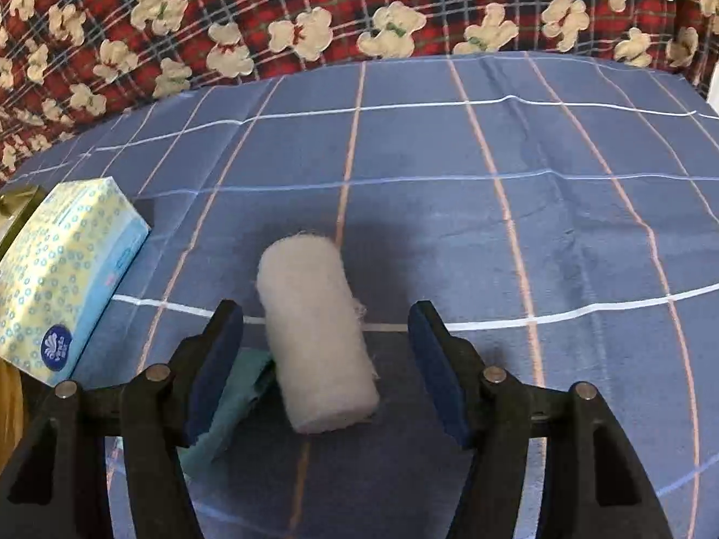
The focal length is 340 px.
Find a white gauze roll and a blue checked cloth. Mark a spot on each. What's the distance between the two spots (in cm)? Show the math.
White gauze roll: pixel (312, 310), depth: about 11.4 cm
Blue checked cloth: pixel (569, 207), depth: about 14.7 cm
Difference in the image plane: about 14.3 cm
Depth difference = 14.7 - 11.4 = 3.3 cm
Total distance = sqrt(difference in the image plane^2 + depth difference^2) = sqrt(14.3^2 + 3.3^2) = 14.7 cm
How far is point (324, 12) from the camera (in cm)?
29.7
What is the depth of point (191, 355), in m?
0.08
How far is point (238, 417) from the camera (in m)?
0.10
